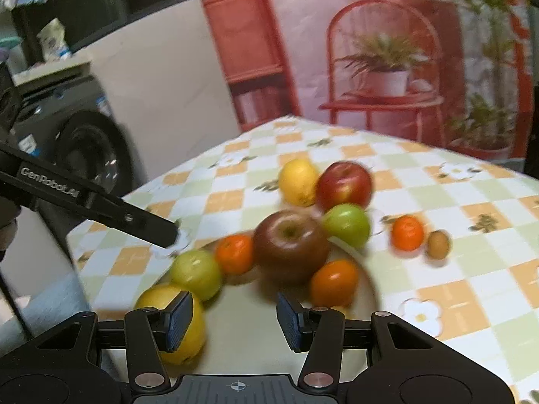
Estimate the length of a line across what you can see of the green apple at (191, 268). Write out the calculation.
Actual size ≈ 4.7 cm
Endpoints: (175, 258), (221, 286)
Size in the image = √((221 − 175)² + (286 − 258)²) = 54 px
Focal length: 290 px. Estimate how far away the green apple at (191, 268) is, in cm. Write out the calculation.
Distance from the camera = focal length × actual size / size in the image = 290 × 4.7 / 54 = 25.2 cm
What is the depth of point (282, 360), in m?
0.192
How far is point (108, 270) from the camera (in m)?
0.345
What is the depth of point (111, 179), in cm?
121.3
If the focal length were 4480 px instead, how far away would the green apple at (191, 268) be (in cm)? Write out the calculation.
Distance from the camera = focal length × actual size / size in the image = 4480 × 4.7 / 54 = 389.9 cm
